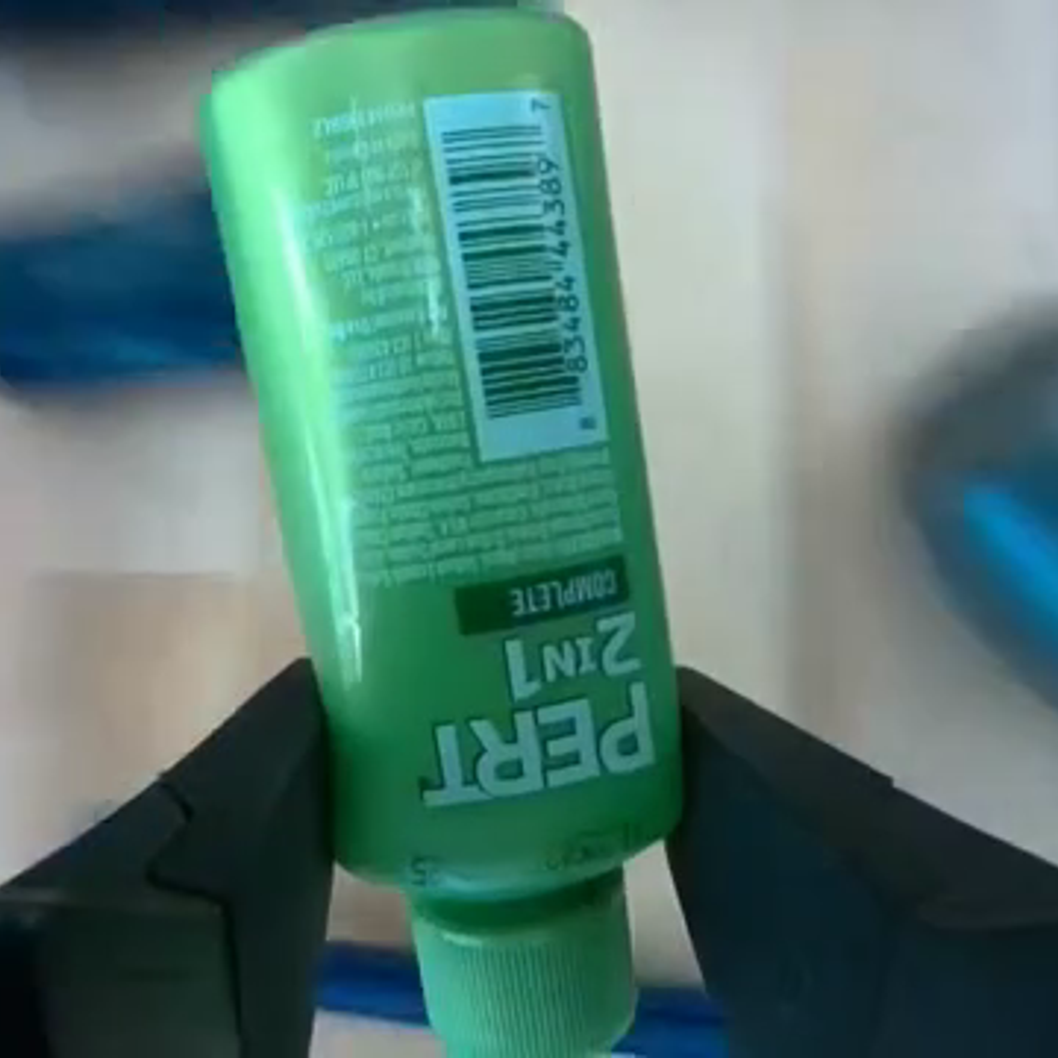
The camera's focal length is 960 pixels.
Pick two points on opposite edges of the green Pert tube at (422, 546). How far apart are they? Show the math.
Actual size ≈ 3.4 cm
Edges: (290, 564), (651, 516)
Size in pixels = √((651 − 290)² + (564 − 516)²) = 364 px
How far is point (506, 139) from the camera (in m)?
0.080
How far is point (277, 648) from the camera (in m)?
0.171
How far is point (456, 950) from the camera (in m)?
0.090
